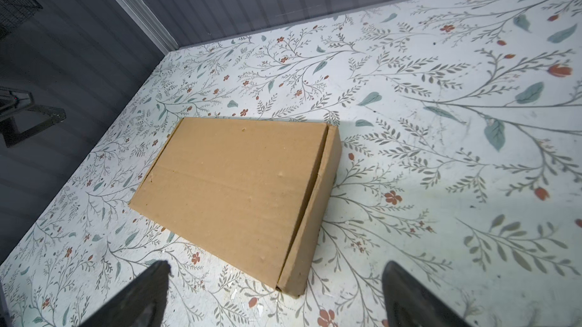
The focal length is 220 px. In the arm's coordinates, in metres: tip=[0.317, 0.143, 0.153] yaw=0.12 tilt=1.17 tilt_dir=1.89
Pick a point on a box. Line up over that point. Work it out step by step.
Box: at (238, 181)
Where the gripper would land: (336, 301)
Error right in the picture: about -0.085 m
Error up in the picture: about 0.110 m
Picture right, in the arm's axes = (cos(yaw), sin(yaw)) = (cos(0.12), sin(0.12)) = (0.993, 0.120)
Picture up, in the arm's axes = (-sin(yaw), cos(yaw)) = (-0.120, 0.993)
Move = error right * picture right + error up * picture up = -0.085 * (0.993, 0.120) + 0.110 * (-0.120, 0.993) = (-0.098, 0.099) m
Target = tip + move = (0.317, 0.143) + (-0.098, 0.099) = (0.219, 0.242) m
Length of the move = sqrt((-0.098)^2 + 0.099^2) = 0.139 m
Lined up already (within 0.02 m)? 0.139 >= 0.02, so no
